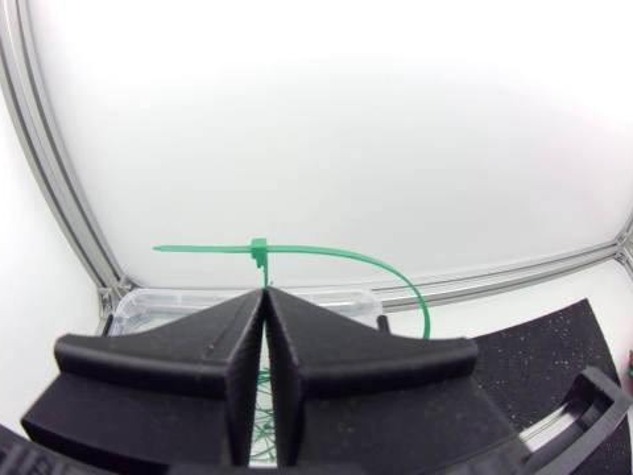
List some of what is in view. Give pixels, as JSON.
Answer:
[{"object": "looped green cable tie", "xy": [260, 248]}]

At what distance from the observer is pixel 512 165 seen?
37.2cm

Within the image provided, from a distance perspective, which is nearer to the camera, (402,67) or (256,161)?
(402,67)

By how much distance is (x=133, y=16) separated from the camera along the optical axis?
194mm

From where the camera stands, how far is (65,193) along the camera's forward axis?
27.7cm

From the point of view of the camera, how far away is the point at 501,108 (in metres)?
0.31

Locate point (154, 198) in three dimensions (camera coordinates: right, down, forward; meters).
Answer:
(-0.211, -0.050, 0.350)

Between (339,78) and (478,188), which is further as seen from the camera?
(478,188)

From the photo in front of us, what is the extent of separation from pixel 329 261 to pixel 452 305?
25.2 cm

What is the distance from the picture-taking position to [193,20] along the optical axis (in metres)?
0.21

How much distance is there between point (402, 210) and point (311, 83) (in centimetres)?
21.4

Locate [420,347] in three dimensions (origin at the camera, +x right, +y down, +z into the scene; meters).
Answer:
(0.019, 0.019, 0.048)

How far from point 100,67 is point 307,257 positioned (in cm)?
38.1

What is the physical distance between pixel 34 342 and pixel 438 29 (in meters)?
0.59

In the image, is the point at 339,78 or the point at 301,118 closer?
the point at 339,78

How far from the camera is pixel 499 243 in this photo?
48.6 centimetres

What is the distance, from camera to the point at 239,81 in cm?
26.6

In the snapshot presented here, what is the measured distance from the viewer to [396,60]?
26.6 centimetres
